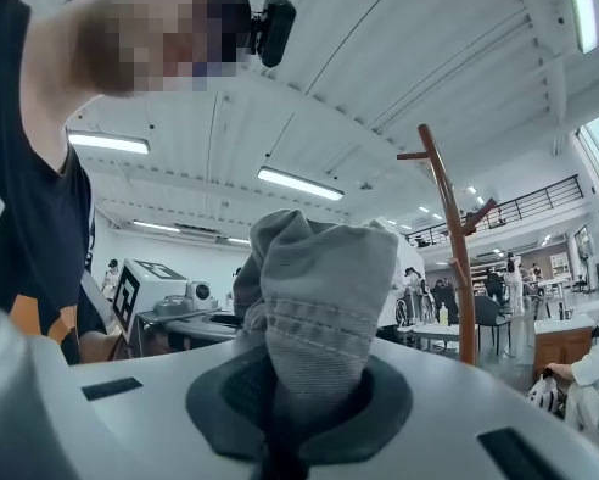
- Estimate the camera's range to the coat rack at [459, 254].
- approx. 1.0 ft
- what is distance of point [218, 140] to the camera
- approx. 6.2 ft
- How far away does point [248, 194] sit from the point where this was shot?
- approx. 10.0 ft
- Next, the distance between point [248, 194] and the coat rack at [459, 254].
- approx. 10.2 ft
